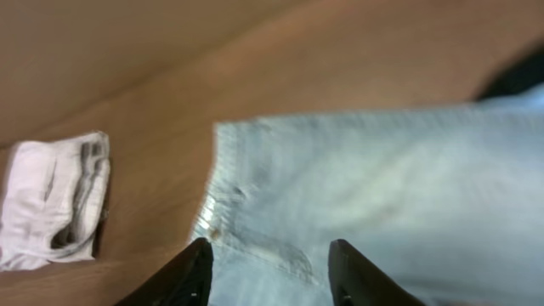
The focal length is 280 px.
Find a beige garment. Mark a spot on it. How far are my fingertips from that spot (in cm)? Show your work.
Where the fingertips would meet: at (269, 253), depth: about 9.5 cm
Beige garment: at (59, 169), depth: about 59.3 cm
Forward = object depth - fingertip depth = 59.3 - 9.5 = 49.8 cm
Right of the fingertips: about -45.5 cm
Down from the fingertips: about 0.4 cm
Total distance = sqrt(forward^2 + right^2 + down^2) = sqrt(49.8^2 + (-45.5)^2 + 0.4^2) = 67.5 cm
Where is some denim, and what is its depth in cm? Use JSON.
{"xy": [414, 183], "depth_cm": 36.0}
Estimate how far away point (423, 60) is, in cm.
39.9
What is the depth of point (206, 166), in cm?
49.7
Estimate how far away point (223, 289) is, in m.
0.42
